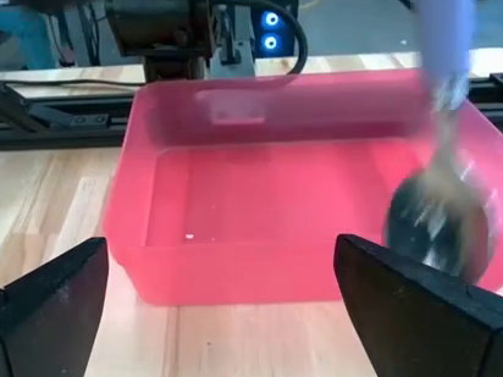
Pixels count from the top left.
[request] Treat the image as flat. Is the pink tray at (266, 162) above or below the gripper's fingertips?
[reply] Above.
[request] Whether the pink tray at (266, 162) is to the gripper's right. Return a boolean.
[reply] True
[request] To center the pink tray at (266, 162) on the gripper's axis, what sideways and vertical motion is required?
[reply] 5.4 centimetres right / 4.7 centimetres down.
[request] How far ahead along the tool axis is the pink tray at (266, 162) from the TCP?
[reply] 24.5 centimetres.
